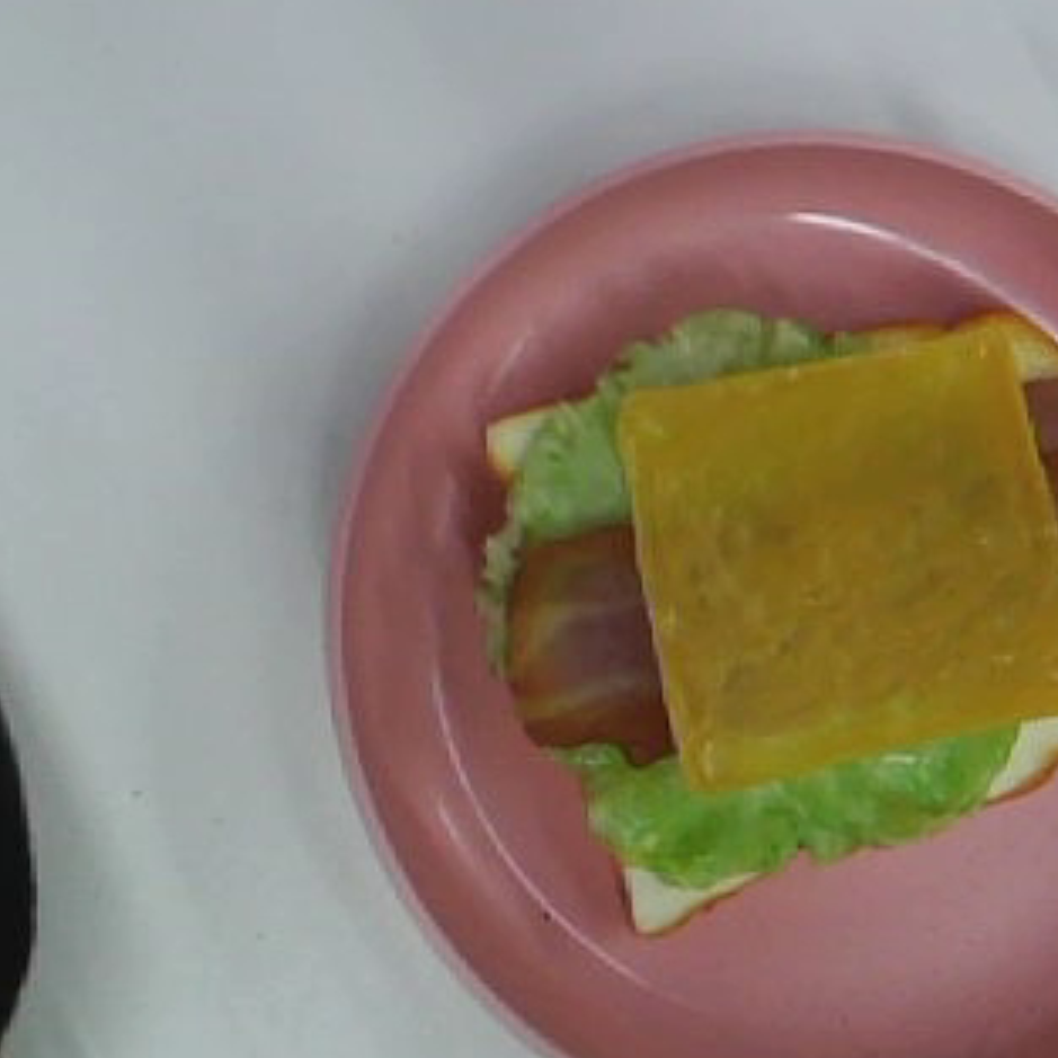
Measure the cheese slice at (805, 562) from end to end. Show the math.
Actual span: about 8.6 cm
Edges: (650, 597), (1052, 508)
Span in pixels = sqrt((1052 - 650)^2 + (597 - 508)^2) = 412 px
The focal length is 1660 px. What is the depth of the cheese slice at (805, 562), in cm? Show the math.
Depth = focal length * actual span / span in pixels = 1660 * 8.6 / 412 = 34.7 cm
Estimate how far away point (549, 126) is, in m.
0.391
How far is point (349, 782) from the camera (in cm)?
33.7
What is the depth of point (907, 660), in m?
0.334
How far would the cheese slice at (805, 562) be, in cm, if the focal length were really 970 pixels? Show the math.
Depth = focal length * actual span / span in pixels = 970 * 8.6 / 412 = 20.2 cm
